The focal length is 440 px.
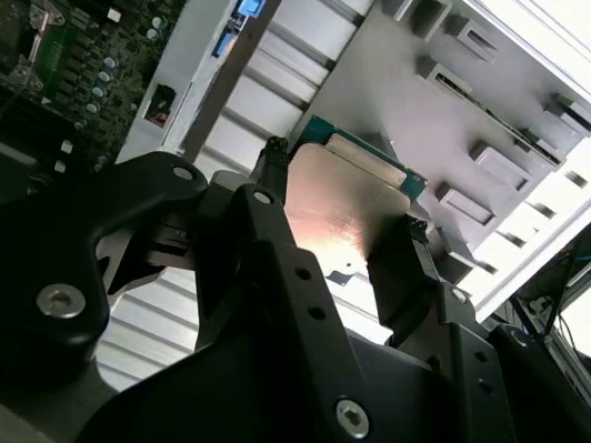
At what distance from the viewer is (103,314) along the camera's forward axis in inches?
2.61

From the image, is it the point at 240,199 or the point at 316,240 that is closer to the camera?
the point at 240,199

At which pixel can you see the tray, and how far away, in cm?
[418,114], 37.3 cm

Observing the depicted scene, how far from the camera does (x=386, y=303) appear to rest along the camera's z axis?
136 mm

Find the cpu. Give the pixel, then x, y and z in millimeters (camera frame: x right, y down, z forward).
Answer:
(340, 207), at (15, -5, 145)

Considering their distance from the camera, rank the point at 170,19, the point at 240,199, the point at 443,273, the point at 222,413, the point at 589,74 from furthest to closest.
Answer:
the point at 443,273
the point at 589,74
the point at 170,19
the point at 240,199
the point at 222,413

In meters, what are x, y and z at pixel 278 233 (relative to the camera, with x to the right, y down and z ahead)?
(-0.004, 0.003, 0.098)

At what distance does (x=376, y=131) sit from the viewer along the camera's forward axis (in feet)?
1.25

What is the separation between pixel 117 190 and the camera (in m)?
0.09

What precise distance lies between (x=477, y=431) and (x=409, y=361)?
2.0cm

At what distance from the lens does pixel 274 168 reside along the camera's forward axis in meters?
0.13

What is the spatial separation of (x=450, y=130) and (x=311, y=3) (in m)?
0.15

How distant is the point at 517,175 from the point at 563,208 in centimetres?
7.8

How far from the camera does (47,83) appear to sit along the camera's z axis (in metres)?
0.35

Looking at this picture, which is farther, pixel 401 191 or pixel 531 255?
pixel 531 255

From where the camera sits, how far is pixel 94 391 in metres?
0.06

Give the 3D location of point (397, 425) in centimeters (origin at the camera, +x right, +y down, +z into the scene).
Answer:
(1.7, 3.4, 7.1)

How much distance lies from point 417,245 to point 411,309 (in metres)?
0.02

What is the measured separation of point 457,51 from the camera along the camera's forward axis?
1.140 feet
